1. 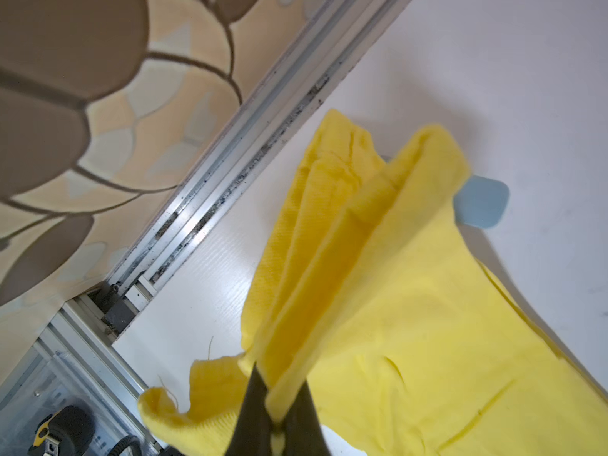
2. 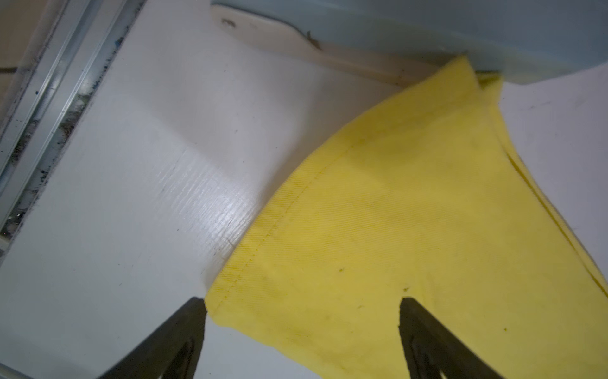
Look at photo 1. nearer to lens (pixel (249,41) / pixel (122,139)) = pixel (122,139)
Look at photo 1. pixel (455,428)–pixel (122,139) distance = 0.396 m
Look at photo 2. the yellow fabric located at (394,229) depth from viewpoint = 0.146 m
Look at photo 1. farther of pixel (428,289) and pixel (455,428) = pixel (455,428)
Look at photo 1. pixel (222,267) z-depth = 0.282 m
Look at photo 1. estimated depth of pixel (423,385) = 0.270 m
